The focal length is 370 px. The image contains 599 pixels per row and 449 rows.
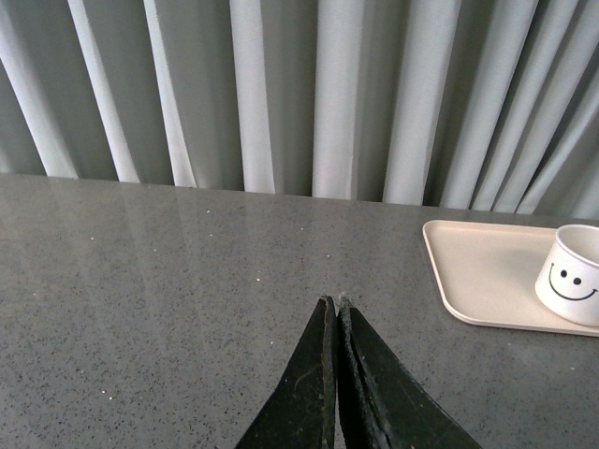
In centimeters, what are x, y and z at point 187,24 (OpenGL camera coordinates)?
(-16.4, 30.3, -54.6)

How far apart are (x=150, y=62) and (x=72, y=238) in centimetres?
30.7

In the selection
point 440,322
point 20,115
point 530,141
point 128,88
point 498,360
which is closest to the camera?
point 498,360

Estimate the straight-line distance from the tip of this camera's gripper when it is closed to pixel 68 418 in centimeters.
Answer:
33.0

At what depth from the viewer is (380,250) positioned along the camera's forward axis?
0.548 meters

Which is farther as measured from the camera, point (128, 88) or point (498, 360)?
point (128, 88)

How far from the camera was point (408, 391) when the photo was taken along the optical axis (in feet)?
0.215

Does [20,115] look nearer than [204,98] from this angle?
No

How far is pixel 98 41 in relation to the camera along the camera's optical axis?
22.16 inches

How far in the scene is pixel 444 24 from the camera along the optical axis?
49.8cm

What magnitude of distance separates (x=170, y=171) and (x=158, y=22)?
28.2 centimetres

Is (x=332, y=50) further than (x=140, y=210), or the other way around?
(x=140, y=210)

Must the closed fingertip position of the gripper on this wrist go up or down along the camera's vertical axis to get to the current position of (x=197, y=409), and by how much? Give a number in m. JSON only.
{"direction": "down", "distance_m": 0.137}

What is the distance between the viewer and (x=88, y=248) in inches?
21.30

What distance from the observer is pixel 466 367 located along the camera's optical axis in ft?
1.223

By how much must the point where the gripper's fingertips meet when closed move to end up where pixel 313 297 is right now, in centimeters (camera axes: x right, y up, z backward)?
(0.9, -6.1, -35.5)

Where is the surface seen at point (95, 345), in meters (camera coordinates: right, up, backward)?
(-0.212, -0.120, -0.387)

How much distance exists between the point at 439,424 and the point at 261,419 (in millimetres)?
28

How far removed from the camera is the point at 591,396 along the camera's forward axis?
34.9 centimetres

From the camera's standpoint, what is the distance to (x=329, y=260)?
525 mm

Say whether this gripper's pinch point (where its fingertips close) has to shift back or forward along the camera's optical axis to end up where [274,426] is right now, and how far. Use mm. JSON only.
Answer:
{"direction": "back", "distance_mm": 43}

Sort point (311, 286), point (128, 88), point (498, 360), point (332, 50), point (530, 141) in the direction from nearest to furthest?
point (498, 360), point (311, 286), point (332, 50), point (530, 141), point (128, 88)

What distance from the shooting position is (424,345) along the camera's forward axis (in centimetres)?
39.5

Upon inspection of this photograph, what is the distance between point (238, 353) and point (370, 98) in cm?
43.2

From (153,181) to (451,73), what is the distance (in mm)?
567

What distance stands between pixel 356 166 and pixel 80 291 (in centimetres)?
45.4

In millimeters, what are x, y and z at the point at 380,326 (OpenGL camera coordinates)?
(91, -108, -417)
